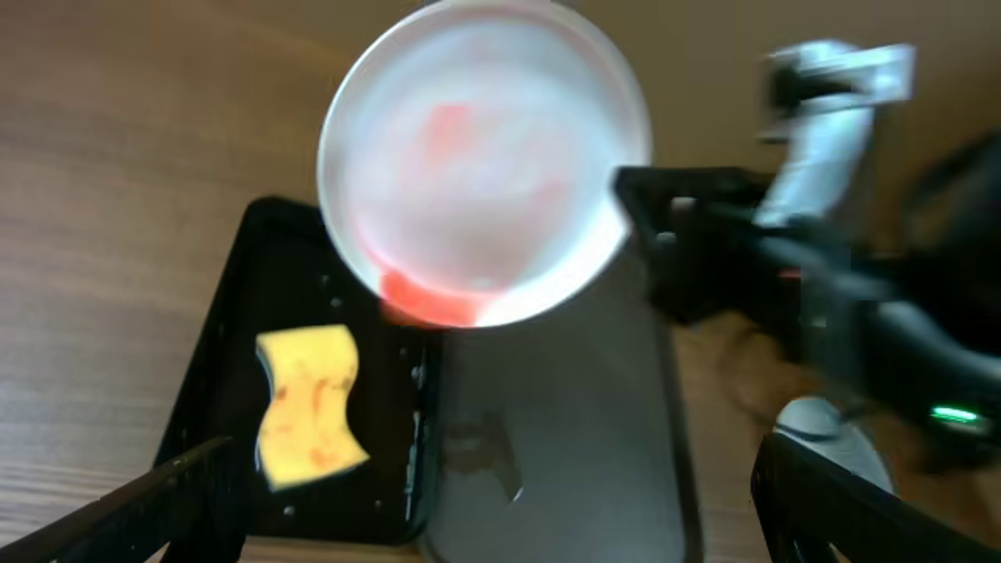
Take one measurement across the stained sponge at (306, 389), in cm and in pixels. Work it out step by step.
Physical size ≈ 11.6 cm
Opposite edges: (300, 327), (316, 480)
Apparent size = √((316 − 300)² + (480 − 327)²) = 154 px
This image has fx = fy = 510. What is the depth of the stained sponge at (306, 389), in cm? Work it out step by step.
Depth = focal length × physical size ÷ apparent size = 510 × 11.6 ÷ 154 = 38.4 cm
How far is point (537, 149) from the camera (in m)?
0.299
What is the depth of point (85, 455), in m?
0.335
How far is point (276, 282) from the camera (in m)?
0.442
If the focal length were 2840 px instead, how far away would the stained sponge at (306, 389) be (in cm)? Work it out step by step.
Depth = focal length × physical size ÷ apparent size = 2840 × 11.6 ÷ 154 = 213.9 cm
